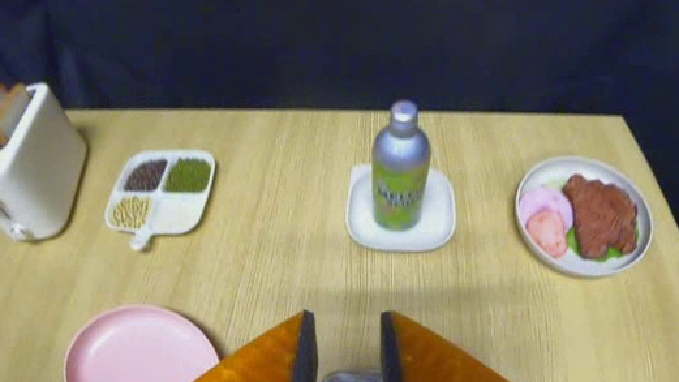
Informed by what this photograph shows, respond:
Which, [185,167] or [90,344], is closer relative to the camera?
[90,344]

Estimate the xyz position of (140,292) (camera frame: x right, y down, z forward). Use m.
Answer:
(-0.249, 0.153, 0.486)

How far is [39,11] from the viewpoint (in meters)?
0.716

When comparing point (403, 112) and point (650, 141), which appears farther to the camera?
point (650, 141)

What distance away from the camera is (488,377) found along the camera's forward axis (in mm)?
97

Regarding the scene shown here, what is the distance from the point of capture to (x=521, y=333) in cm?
41.8

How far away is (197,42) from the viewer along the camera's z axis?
0.722 meters

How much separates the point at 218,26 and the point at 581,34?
0.620 meters

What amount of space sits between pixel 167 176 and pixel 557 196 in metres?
0.542

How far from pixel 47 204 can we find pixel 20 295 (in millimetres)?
166

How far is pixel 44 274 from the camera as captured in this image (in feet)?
1.640

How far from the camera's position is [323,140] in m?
0.645

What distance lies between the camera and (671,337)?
0.372 m

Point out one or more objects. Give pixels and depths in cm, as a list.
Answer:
- toaster (22, 166): 45.3 cm
- pink plate (137, 357): 41.9 cm
- bottle (400, 180): 43.1 cm
- divided tray (160, 189): 57.4 cm
- meat plate (583, 214): 47.6 cm

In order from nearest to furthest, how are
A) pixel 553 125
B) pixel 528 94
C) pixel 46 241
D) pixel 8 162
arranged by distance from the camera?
pixel 8 162, pixel 46 241, pixel 553 125, pixel 528 94

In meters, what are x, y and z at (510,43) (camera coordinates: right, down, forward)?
(0.275, -0.265, 0.607)

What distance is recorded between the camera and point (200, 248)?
52.7cm

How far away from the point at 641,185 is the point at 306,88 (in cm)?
60.9
